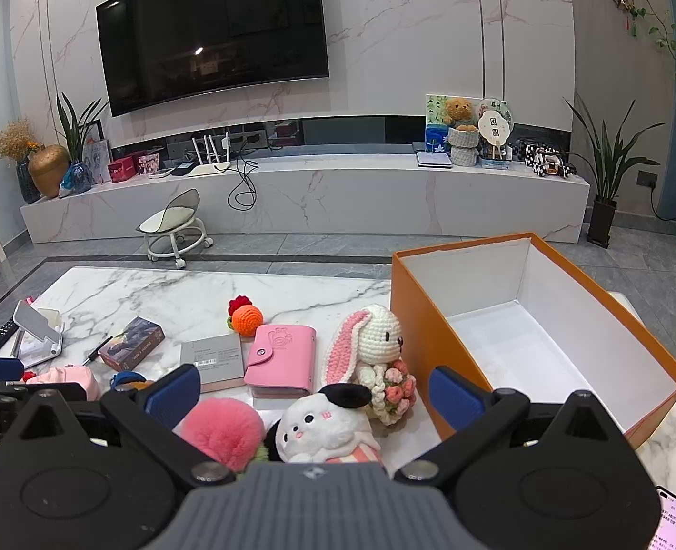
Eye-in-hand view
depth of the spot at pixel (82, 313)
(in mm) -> 535 millimeters
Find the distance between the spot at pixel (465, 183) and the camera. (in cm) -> 142.7 centimeters
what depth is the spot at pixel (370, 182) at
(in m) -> 1.492 meters
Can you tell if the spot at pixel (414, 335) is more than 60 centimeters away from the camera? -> no
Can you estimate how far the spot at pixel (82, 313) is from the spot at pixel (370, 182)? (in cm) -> 122.5 centimeters
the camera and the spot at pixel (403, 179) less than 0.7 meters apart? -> no
